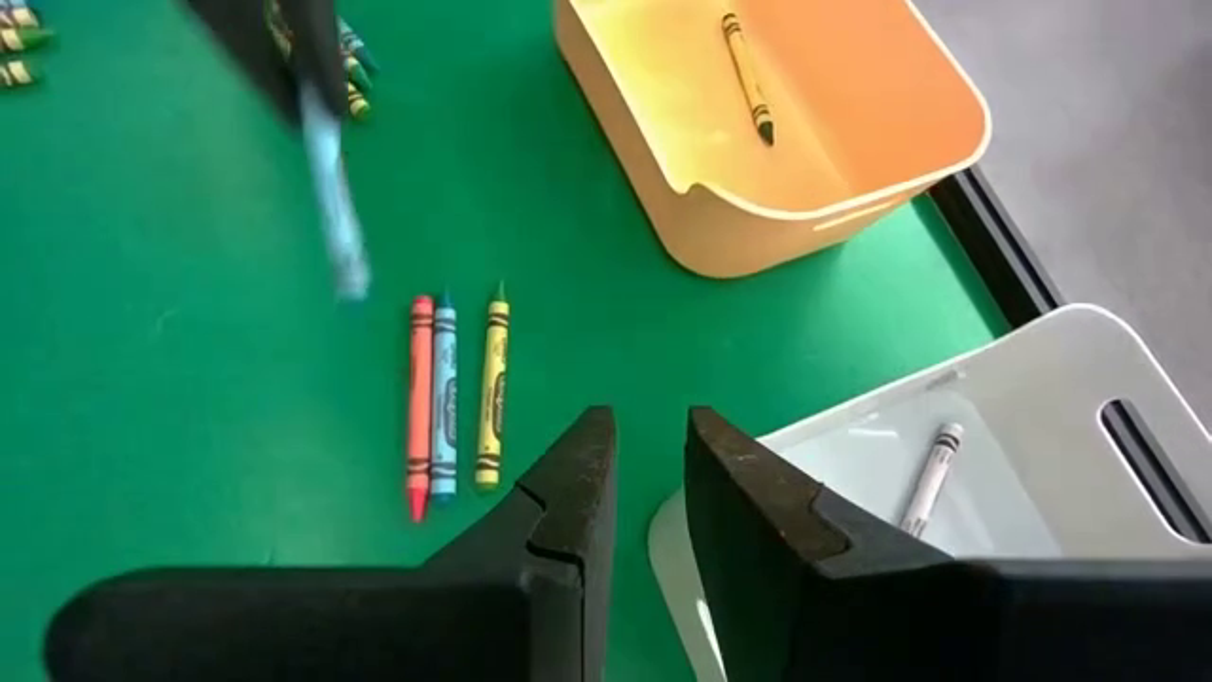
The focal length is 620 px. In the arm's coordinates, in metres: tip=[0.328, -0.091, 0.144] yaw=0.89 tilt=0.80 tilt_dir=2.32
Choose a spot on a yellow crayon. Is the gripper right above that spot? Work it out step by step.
Yellow crayon: pixel (495, 394)
Going straight down, the gripper lands at: (573, 545)
Gap right in the picture ≈ -0.035 m
Gap up in the picture ≈ 0.057 m
Picture right, in the arm's axes = (cos(yaw), sin(yaw)) = (cos(0.89), sin(0.89)) = (0.629, 0.777)
Picture up, in the arm's axes = (-sin(yaw), cos(yaw)) = (-0.777, 0.629)
Move = gap right × picture right + gap up × picture up = -0.035 × (0.629, 0.777) + 0.057 × (-0.777, 0.629) = (-0.066, 0.009) m
Goal = tip + move = (0.328, -0.091) + (-0.066, 0.009) = (0.262, -0.082) m
Distance to move = √((-0.066)² + 0.009²) = 0.067 m
Lined up (within 0.02 m)? 0.067 ≥ 0.02, so no
